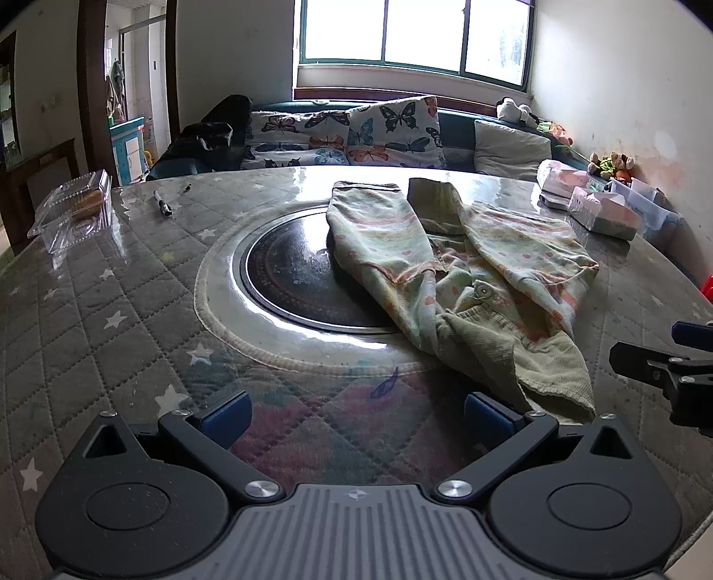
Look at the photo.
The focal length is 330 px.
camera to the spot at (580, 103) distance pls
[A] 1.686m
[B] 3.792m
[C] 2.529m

A

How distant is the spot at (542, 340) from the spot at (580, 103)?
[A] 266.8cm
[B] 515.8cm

A

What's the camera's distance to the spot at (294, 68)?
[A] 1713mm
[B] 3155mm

A

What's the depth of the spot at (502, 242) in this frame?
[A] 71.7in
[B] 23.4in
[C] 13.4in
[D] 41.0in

C

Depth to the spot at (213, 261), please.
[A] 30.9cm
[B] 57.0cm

A

